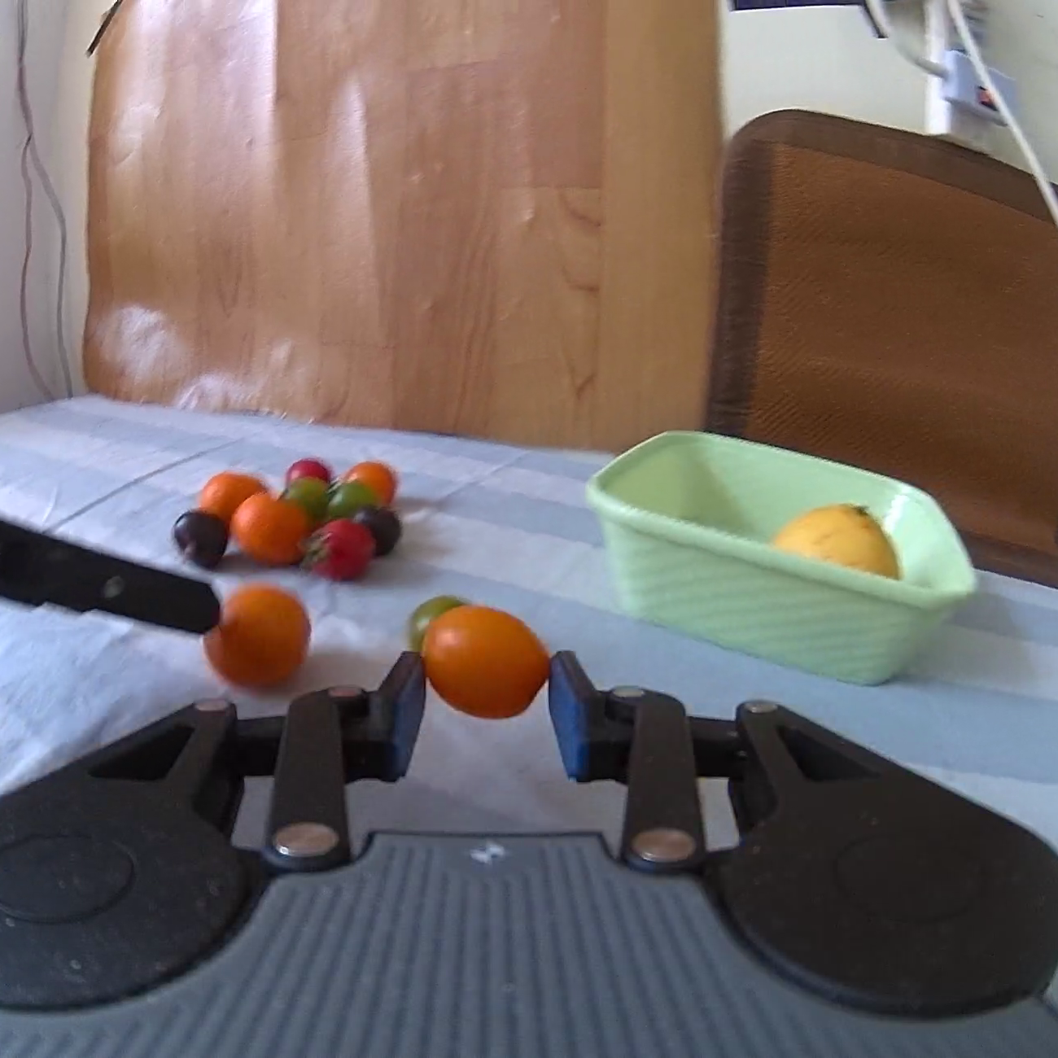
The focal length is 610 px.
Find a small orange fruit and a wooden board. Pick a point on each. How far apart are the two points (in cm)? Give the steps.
Small orange fruit: pixel (485, 661), depth ≈ 13.2 cm
Wooden board: pixel (400, 211), depth ≈ 48.3 cm
Offset in the image plane ≈ 31.2 cm
Depth offset = 48.3 − 13.2 = 35.1 cm
Straight-line distance = √(offset in the image plane² + depth offset²) = √(31.2² + 35.1²) = 47.0 cm
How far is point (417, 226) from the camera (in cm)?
48.3
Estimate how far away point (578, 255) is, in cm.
44.6
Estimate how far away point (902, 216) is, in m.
0.319
